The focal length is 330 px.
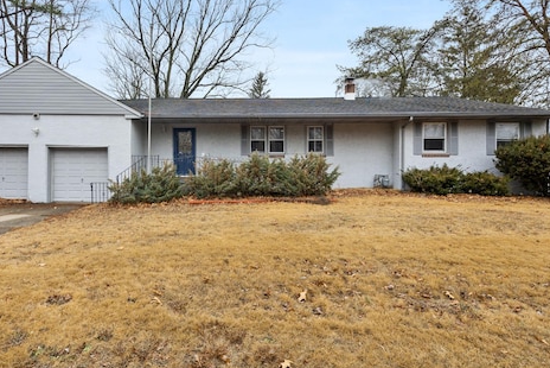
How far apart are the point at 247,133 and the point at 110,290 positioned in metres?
10.3

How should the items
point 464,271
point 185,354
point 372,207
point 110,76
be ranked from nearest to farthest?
point 185,354 < point 464,271 < point 372,207 < point 110,76

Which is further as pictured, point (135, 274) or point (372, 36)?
point (372, 36)

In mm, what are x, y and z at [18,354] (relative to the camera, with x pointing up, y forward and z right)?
(-1280, 2359, -1936)

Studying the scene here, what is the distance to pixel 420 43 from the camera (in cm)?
2475

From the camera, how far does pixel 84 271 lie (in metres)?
3.93

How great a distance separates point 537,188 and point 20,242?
48.7ft

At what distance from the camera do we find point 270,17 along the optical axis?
23.0 metres

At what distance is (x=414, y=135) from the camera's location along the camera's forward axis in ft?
42.7

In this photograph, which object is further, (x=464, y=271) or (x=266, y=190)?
(x=266, y=190)

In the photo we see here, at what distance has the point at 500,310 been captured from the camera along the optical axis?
3.45 metres

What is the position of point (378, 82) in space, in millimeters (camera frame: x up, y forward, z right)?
(7885, 26311, 7856)

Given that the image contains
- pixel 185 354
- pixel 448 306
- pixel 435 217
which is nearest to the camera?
pixel 185 354

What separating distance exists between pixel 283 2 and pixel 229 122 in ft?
47.1

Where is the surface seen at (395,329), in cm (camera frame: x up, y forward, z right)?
(-122, 299, 99)

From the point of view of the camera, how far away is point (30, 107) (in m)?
10.9

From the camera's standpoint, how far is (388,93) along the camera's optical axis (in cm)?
2643

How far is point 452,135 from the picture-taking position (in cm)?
1312

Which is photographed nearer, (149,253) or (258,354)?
(258,354)

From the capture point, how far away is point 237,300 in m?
3.36

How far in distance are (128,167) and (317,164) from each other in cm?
660

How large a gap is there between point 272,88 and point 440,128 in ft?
76.6

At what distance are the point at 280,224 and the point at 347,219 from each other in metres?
1.65
